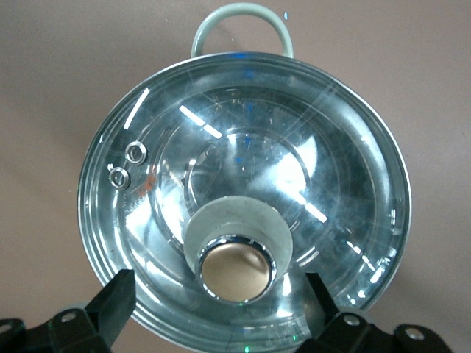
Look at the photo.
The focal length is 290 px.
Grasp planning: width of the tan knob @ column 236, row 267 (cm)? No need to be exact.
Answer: About 4 cm across.
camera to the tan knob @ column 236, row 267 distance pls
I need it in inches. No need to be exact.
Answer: Close to 6 in.
